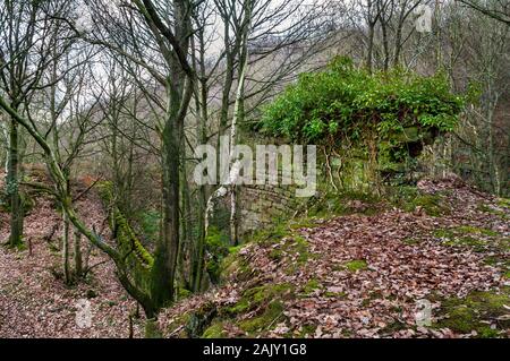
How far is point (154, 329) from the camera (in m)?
5.309
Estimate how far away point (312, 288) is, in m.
4.281
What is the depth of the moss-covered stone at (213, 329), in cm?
387.1
